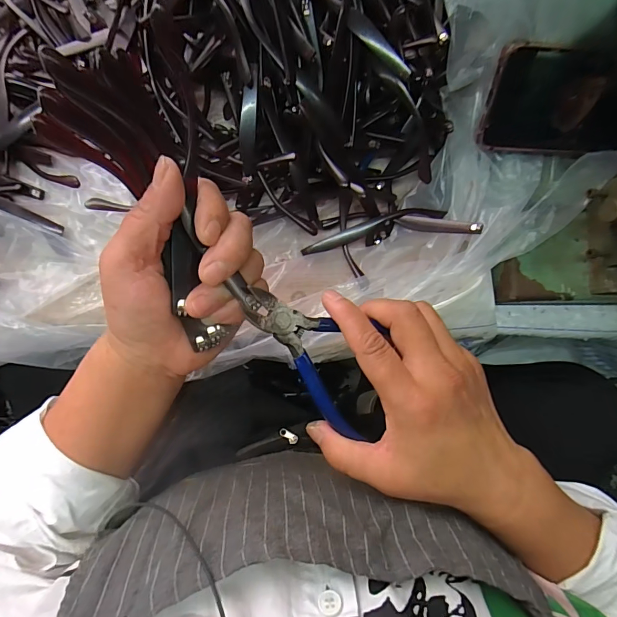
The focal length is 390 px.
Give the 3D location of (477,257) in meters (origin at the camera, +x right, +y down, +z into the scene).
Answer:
(0.143, -0.043, 0.332)

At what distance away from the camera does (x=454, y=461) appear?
0.208 m

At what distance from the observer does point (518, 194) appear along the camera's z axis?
13.23 inches

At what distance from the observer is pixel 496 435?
0.224 meters

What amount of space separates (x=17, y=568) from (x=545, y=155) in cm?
47.8

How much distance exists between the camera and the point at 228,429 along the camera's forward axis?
0.459m

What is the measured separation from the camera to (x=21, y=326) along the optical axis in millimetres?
304

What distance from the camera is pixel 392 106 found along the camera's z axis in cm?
34.1

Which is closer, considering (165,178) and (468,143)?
(165,178)

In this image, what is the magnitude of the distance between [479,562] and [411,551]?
3.1 centimetres

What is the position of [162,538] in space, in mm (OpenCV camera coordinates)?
(-73, 115, 198)

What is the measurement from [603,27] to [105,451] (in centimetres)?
44.1

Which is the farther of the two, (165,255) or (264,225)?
(264,225)

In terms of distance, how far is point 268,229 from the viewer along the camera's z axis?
0.356 metres

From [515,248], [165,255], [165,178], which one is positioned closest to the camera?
[165,178]

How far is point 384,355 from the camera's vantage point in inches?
8.33

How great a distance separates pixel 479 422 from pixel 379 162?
259 millimetres

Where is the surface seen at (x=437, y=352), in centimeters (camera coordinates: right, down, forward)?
(7.2, 2.4, 21.9)

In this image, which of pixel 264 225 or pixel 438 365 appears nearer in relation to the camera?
pixel 438 365

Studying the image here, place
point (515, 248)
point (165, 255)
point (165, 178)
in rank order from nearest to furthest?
point (165, 178) < point (165, 255) < point (515, 248)

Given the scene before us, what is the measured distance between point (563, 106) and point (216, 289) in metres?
0.325

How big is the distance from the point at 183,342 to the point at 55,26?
315mm

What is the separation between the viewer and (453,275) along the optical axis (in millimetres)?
334
